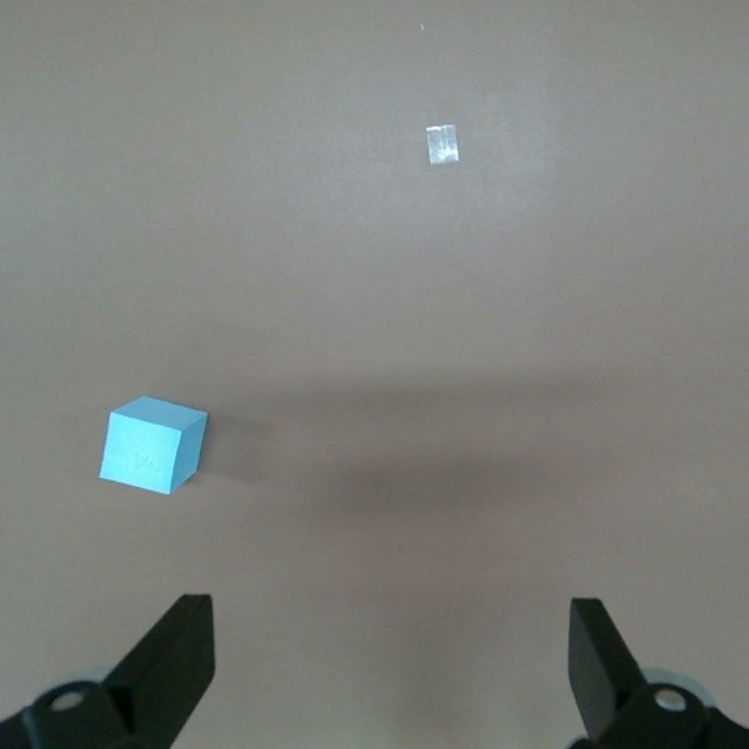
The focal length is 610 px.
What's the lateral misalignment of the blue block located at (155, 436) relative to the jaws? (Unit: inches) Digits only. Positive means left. +8.8
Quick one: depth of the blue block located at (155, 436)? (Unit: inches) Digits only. 19.9
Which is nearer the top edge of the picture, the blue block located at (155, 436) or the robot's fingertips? the blue block located at (155, 436)
